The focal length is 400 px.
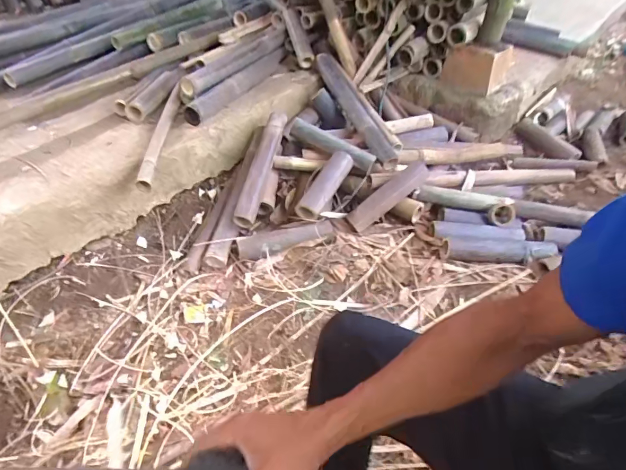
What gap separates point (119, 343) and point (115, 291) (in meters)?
0.16

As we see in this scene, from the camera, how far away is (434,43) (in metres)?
1.73

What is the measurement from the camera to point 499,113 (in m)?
1.74

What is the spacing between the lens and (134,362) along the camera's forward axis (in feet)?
3.40

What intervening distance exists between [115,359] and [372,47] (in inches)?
63.62

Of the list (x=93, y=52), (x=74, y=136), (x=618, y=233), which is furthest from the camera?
(x=93, y=52)

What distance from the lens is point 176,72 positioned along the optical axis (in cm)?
157.5

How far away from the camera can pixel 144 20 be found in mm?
1798

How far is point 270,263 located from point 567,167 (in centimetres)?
133.5

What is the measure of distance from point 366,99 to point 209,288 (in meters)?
1.13

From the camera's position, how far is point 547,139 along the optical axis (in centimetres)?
183.7

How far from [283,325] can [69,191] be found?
2.399 ft

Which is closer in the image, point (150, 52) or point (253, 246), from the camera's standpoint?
point (253, 246)

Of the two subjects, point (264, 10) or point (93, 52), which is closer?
point (93, 52)

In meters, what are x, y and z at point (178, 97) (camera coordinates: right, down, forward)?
(-0.492, -0.503, 1.465)

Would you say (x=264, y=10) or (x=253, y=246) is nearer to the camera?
(x=253, y=246)

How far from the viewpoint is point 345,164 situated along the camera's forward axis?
56.27 inches

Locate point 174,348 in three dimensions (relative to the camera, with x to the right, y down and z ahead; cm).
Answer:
(-37.1, 30.4, 107.0)

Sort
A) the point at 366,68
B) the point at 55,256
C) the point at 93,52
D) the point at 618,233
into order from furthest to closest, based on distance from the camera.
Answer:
the point at 366,68 → the point at 93,52 → the point at 55,256 → the point at 618,233

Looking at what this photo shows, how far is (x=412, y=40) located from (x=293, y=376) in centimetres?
148.4

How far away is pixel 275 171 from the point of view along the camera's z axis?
4.905 ft

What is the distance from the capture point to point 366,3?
1754mm

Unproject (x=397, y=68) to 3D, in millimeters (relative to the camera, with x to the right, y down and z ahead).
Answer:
(389, -763, 1834)
